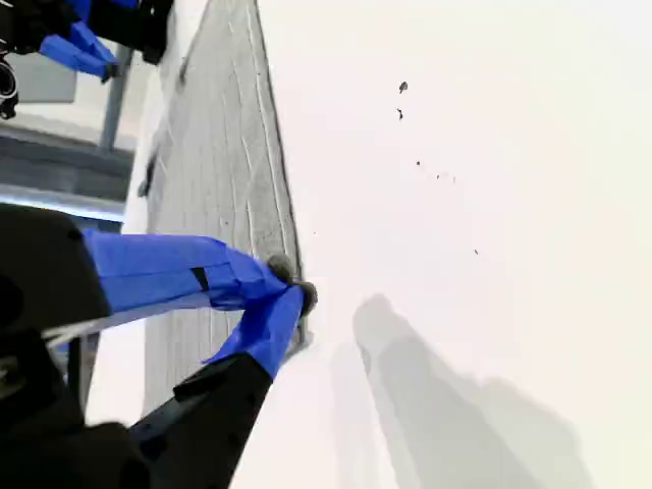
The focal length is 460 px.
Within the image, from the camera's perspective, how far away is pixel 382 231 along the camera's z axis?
0.151 metres

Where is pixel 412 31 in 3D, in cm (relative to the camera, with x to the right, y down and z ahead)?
(2.7, -7.0, 15.2)

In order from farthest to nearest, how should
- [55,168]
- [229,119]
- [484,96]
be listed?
[55,168] > [229,119] > [484,96]

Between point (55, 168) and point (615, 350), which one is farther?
point (55, 168)

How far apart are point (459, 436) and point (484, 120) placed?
0.270 ft

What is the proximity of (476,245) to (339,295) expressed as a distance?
61 millimetres

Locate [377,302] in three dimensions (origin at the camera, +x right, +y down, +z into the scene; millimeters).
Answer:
(16, 19, 150)

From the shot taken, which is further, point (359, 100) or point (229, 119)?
point (229, 119)

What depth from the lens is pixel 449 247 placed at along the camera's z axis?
12.7 cm

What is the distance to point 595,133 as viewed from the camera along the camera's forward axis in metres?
0.098

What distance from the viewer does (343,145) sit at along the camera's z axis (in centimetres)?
17.7

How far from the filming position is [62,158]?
6.585 ft

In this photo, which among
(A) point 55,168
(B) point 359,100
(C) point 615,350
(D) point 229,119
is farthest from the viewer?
(A) point 55,168

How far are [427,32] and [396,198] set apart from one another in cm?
5.3

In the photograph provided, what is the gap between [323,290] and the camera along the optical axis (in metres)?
0.177

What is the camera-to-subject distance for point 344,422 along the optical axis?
0.513 ft

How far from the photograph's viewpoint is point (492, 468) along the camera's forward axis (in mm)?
108

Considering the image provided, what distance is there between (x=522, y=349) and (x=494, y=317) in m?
0.010

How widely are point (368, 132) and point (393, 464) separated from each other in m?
0.108

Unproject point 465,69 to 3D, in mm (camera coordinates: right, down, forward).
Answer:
(38, -49, 131)

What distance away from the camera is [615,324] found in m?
0.089

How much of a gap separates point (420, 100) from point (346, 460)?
11.9 centimetres

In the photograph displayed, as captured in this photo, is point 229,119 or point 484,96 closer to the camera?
point 484,96
